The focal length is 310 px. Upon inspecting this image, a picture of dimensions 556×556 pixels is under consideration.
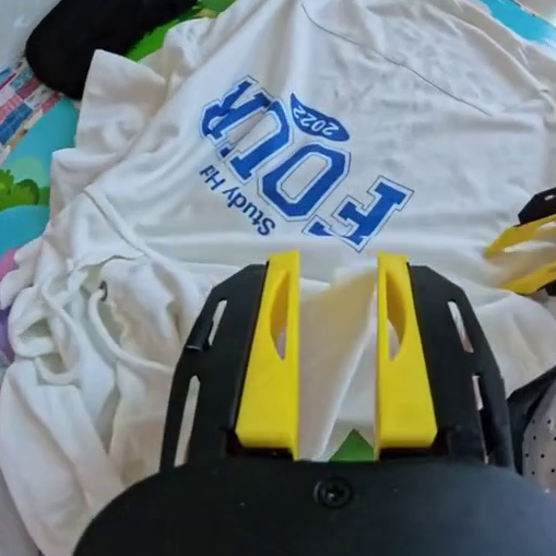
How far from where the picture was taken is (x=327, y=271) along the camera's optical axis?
10.41 inches

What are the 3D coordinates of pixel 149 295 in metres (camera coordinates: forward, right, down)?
(0.250, -0.107, 0.016)

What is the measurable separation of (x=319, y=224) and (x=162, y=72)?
0.279 meters

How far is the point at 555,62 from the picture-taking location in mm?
277

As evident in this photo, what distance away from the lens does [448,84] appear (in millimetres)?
297

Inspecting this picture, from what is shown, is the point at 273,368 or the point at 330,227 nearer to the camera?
the point at 273,368

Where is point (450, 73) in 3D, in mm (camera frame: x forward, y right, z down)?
(300, 215, -267)

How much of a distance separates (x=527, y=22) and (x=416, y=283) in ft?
2.329

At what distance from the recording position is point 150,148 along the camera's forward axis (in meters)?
0.304

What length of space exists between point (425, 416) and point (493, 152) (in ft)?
1.124

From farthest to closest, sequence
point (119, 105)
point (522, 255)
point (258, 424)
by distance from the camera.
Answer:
point (119, 105) → point (522, 255) → point (258, 424)

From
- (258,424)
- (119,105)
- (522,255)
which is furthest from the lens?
(119,105)

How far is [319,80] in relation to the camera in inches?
12.34

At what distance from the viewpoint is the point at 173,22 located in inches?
15.64

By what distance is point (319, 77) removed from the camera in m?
0.314

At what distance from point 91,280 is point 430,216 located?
0.326m

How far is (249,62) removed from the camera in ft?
1.074

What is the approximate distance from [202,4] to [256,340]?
60.0 centimetres

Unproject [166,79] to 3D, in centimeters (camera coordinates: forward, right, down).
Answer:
(32.0, -14.7, -23.3)

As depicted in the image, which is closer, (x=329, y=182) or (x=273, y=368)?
(x=273, y=368)

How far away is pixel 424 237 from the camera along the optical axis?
0.265m

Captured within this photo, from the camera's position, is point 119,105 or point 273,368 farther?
point 119,105

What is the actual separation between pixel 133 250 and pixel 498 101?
1.503ft
